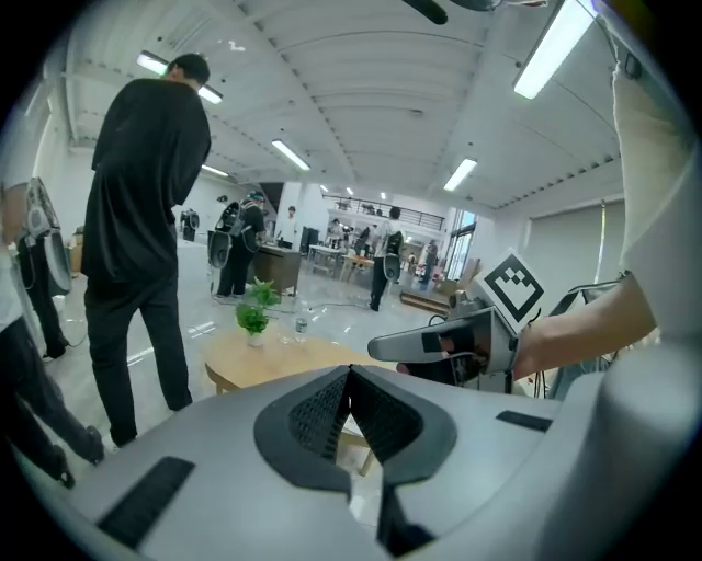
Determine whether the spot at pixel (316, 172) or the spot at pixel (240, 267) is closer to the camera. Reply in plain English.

Checking the spot at pixel (316, 172) against the spot at pixel (240, 267), the one with less depth is the spot at pixel (240, 267).

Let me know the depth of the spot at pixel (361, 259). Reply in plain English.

The image puts the spot at pixel (361, 259) at a depth of 393cm.

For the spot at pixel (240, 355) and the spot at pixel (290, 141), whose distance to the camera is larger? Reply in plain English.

Comparing how far the spot at pixel (240, 355) and the spot at pixel (290, 141) are from the camera, the farther is the spot at pixel (290, 141).

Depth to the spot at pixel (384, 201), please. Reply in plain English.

In camera coordinates, the spot at pixel (384, 201) has a depth of 459cm.

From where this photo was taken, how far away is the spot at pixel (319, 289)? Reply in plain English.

The image puts the spot at pixel (319, 289) at a depth of 341cm.

